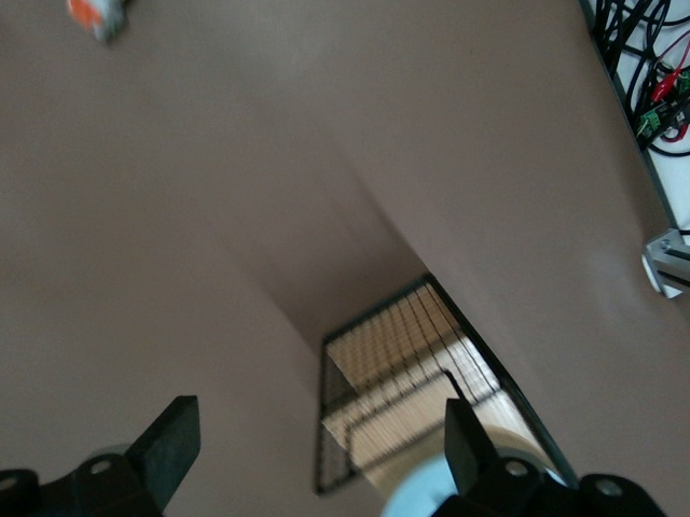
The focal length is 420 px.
Give me the depth of the spot at pixel x=168, y=323.
517 mm
For the spot at pixel x=547, y=263 and the plate at x=431, y=486, whose distance to the camera is larger?
The spot at pixel x=547, y=263
Distance of the spot at pixel x=107, y=377 from the lens?
534 mm
What depth would a depth sensor at the camera report for the spot at pixel x=120, y=30?
433 mm
How far away does the spot at pixel x=355, y=321 sit from the point where this was shot?
516 mm
Need to know how much deeper the spot at pixel x=129, y=228 is than the spot at pixel x=350, y=477.
201 mm
